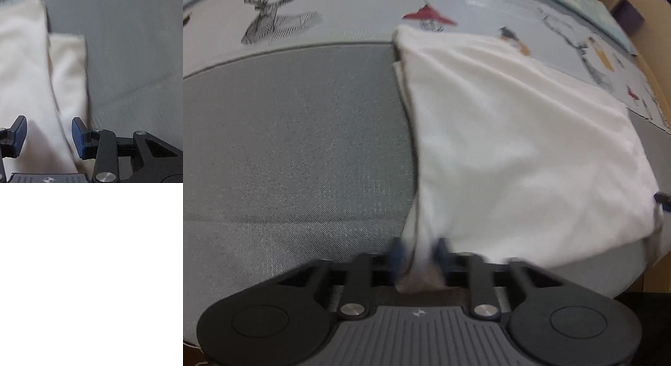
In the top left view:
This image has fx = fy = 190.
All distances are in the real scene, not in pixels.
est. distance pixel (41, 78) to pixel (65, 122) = 67 millimetres.
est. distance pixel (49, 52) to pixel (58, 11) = 81 millimetres.
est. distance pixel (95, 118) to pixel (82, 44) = 100 millimetres.
